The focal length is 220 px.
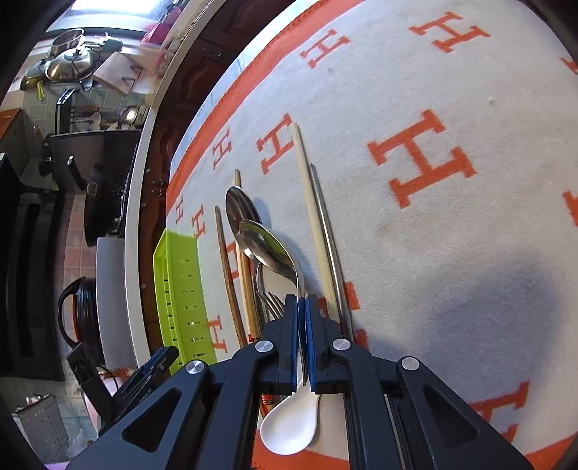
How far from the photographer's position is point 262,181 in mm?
176

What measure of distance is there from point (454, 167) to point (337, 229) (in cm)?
7.3

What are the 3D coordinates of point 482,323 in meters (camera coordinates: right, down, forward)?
(0.079, 0.033, 0.067)

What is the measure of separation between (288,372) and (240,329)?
0.14m

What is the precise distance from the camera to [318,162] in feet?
0.44

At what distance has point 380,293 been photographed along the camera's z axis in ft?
0.34

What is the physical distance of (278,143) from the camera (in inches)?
6.48

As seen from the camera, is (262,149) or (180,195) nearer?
(262,149)

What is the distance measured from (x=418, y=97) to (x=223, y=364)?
15.6cm

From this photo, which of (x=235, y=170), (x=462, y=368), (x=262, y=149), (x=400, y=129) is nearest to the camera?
(x=462, y=368)

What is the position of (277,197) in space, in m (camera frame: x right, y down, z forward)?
(-0.016, -0.037, 0.161)

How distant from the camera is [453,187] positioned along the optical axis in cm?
8.0

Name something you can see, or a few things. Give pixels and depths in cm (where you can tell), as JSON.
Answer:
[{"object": "fork", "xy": [273, 300], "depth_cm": 15.5}, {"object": "white ceramic spoon", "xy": [289, 427], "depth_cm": 11.7}, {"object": "tray", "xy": [177, 275], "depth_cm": 23.5}, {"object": "orange-and-cream cloth", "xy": [433, 109], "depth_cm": 8.2}, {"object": "metal spoon", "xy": [267, 246], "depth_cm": 15.2}, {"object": "black kettle", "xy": [78, 311]}]

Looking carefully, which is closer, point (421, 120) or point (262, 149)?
point (421, 120)

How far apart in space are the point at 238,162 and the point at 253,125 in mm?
42

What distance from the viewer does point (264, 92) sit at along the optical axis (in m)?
0.19

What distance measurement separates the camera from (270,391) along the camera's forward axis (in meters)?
0.06

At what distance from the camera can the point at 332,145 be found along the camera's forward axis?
0.13 meters
